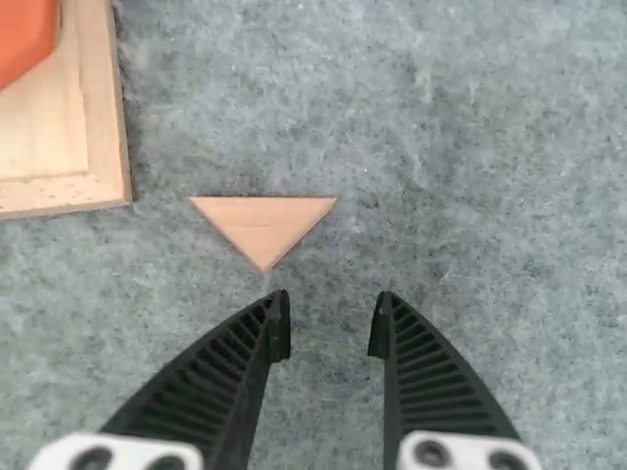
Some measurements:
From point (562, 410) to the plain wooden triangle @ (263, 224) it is 12.5 centimeters.
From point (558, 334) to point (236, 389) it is 12.8 centimeters.
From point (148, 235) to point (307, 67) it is 8.4 centimeters.
